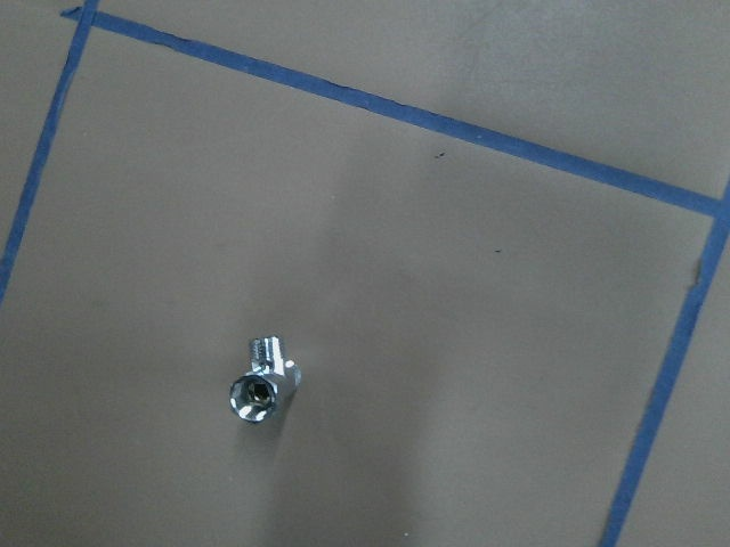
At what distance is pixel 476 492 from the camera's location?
30.1 cm

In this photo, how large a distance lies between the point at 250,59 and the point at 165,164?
8.2 centimetres

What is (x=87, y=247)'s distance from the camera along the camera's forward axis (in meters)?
0.329

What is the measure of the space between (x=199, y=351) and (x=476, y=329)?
16.6cm

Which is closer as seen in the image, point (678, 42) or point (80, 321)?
point (678, 42)

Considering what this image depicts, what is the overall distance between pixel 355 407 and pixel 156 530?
0.480 feet

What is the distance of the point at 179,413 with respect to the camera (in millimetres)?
322

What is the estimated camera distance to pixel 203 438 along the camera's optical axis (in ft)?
1.050

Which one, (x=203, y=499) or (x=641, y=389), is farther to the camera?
(x=203, y=499)

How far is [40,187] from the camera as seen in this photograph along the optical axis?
13.07 inches

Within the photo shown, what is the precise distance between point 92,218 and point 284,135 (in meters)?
0.131

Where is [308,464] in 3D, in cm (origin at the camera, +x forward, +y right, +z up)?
(31.3, -3.4, -11.4)

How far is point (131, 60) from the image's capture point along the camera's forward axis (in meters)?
0.325

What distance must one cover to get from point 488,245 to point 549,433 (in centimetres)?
11.1

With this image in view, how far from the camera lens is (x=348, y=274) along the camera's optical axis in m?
0.310

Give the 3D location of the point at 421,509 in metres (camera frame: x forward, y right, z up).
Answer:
(0.305, 0.032, -0.138)

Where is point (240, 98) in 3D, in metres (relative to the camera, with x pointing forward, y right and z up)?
(0.317, -0.076, 0.104)

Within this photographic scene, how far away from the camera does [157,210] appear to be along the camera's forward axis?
323mm

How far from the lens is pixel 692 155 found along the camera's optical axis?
288 millimetres

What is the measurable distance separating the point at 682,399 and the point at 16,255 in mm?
406
